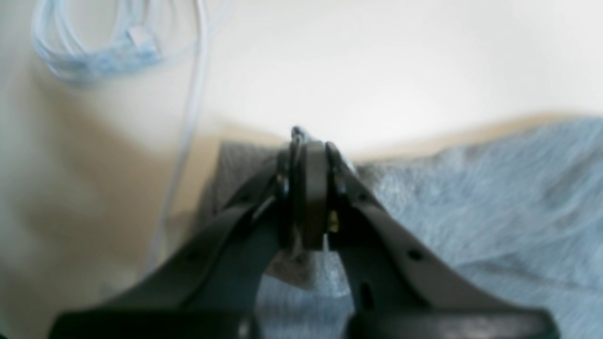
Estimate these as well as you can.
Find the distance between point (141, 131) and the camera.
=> 17.9 centimetres
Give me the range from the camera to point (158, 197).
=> 18.1 centimetres
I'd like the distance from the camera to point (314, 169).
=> 10.0 centimetres
